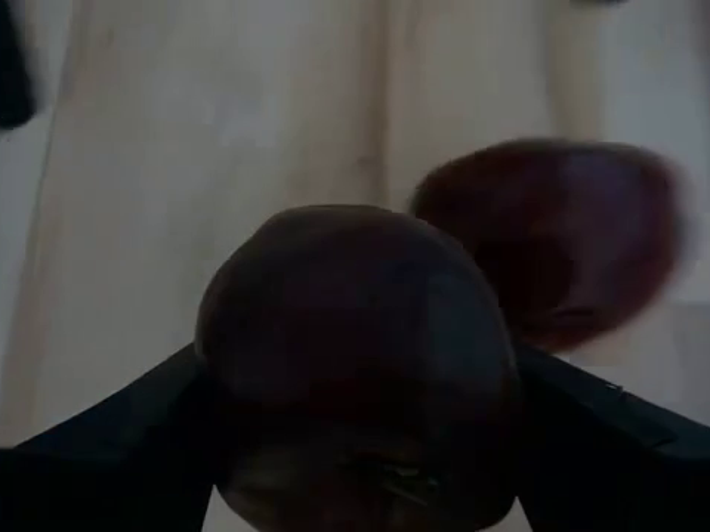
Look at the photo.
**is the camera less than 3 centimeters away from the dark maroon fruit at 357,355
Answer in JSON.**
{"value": false}

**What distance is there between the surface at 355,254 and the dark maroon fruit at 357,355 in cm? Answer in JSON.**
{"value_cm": 1.6}

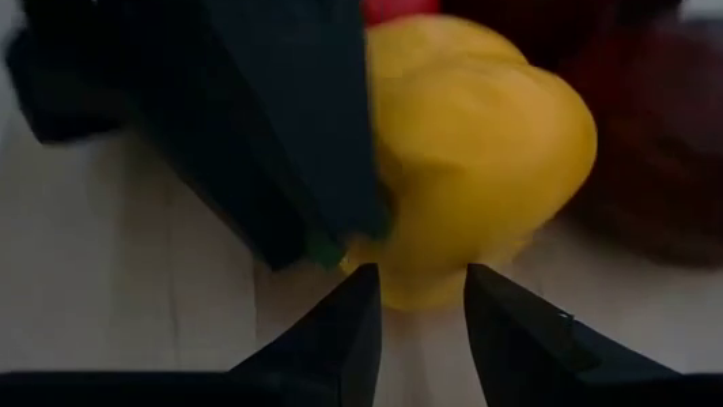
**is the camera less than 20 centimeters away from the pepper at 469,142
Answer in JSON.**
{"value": true}

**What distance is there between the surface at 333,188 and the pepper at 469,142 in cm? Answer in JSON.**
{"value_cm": 3.0}

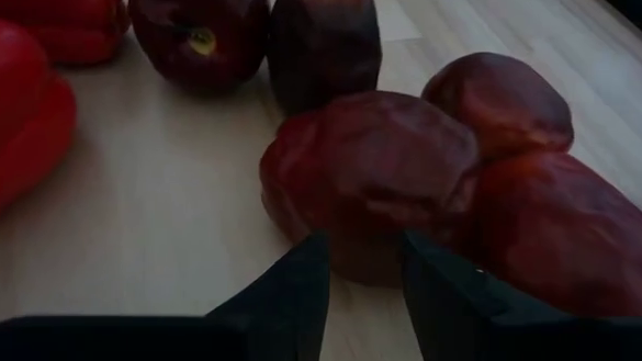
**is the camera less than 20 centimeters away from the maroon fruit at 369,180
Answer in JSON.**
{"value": true}

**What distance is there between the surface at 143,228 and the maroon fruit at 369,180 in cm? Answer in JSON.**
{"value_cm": 10.6}

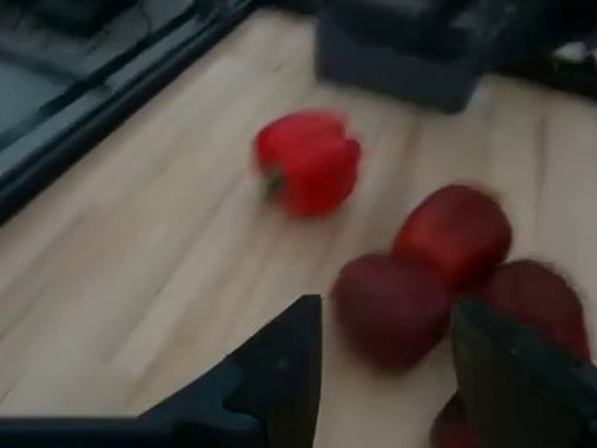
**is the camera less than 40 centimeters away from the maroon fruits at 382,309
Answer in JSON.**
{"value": true}

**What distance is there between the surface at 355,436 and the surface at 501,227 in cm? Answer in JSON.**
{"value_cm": 16.9}

